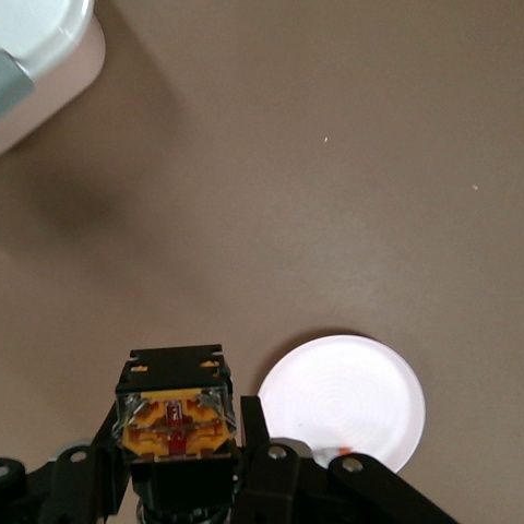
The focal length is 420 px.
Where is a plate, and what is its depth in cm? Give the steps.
Pixel: (342, 393)
Edge pixels: (259, 396), (424, 406)
Span in the image = √((424 − 259)² + (406 − 396)²) = 165 px
Real span ≈ 18.2 cm
Distance from the camera = focal length × real span ÷ span in the image = 420 × 18.2 ÷ 165 = 46.3 cm
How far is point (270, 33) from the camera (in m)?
0.433
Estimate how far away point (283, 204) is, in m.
0.453
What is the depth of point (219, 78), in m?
0.439
